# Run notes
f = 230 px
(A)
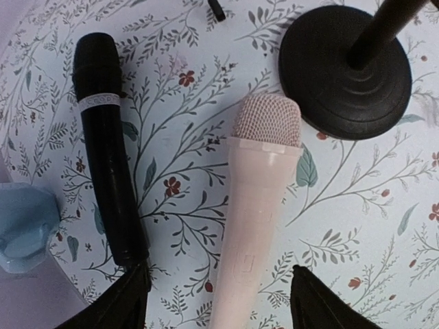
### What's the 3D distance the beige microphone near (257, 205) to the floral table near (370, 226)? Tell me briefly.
Roughly 10.3cm.

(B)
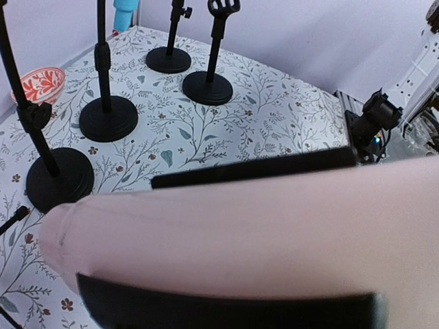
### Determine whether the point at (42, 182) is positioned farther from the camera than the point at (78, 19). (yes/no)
no

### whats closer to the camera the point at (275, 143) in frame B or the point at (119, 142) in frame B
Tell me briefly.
the point at (119, 142) in frame B

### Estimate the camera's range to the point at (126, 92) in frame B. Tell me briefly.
44.4cm or so.

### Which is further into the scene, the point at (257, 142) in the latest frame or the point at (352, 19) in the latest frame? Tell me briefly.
The more distant is the point at (352, 19) in the latest frame.

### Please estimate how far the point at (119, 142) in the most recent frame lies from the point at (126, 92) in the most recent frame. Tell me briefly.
Best guess: 14.0cm.

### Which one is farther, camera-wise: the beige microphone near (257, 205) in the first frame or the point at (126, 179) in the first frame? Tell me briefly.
the point at (126, 179) in the first frame

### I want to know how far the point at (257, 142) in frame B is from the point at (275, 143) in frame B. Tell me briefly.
Looks like 4.1cm.

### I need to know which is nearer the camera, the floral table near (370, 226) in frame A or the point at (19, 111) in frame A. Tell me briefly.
The floral table near (370, 226) in frame A, by the look of it.

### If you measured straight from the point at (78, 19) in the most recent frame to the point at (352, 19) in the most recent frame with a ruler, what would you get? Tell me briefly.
approx 74.6cm

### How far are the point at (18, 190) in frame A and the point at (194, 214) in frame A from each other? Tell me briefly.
approx 18.0cm

